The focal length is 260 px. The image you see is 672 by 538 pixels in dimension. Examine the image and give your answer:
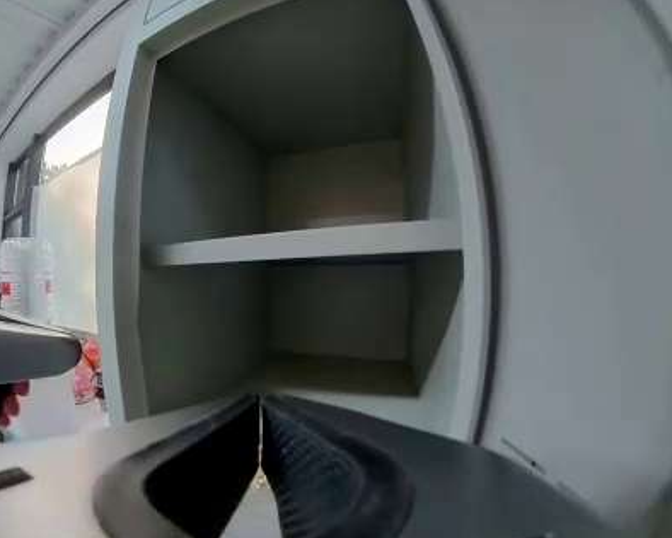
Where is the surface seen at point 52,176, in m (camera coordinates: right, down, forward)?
(-2.213, -0.766, 1.195)

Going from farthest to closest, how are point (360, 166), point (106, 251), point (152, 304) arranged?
1. point (360, 166)
2. point (152, 304)
3. point (106, 251)

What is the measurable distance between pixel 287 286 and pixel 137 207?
1.279 ft

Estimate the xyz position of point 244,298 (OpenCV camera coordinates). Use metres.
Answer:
(-0.157, 0.052, 0.428)

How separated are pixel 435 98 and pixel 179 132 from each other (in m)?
0.282

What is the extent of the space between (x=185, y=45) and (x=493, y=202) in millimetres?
308

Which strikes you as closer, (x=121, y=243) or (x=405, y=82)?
(x=121, y=243)

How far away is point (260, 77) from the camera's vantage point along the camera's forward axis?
27.9 cm

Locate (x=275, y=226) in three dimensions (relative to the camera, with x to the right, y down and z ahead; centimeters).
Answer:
(-13.2, -9.5, 55.6)

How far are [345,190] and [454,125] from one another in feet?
1.397

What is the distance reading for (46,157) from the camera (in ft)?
4.023

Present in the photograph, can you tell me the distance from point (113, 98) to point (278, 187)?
1.322ft

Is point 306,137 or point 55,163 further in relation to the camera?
point 55,163

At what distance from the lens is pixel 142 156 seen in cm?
17.6

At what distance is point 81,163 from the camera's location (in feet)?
3.614

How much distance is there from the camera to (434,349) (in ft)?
0.943

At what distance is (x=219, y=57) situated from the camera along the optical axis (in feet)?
0.730

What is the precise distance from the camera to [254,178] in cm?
47.6

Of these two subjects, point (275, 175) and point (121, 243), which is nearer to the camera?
point (121, 243)

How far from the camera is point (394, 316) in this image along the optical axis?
517mm

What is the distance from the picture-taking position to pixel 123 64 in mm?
156

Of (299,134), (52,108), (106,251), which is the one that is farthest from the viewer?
(52,108)

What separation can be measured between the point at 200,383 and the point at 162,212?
0.230 metres
